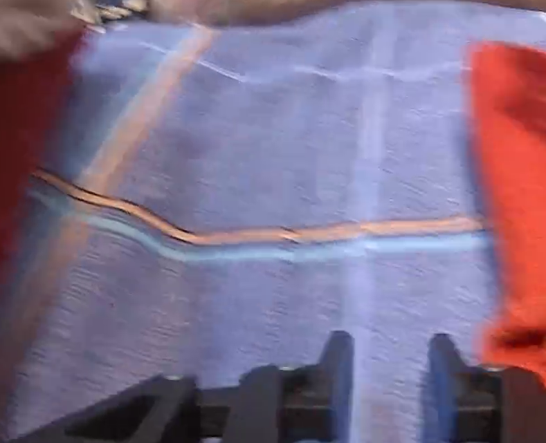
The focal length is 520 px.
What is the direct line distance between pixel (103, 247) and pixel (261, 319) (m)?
0.085 m.
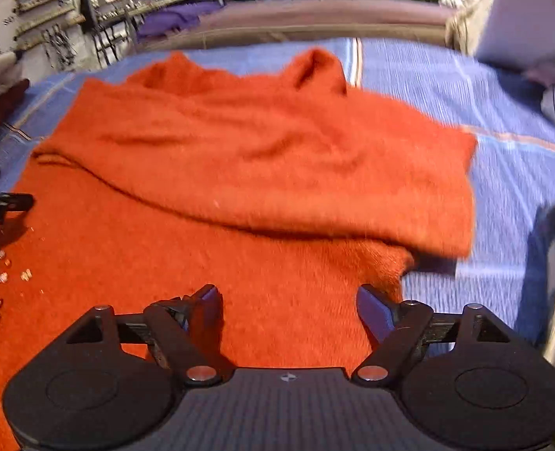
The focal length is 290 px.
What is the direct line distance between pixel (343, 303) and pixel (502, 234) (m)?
0.135 m.
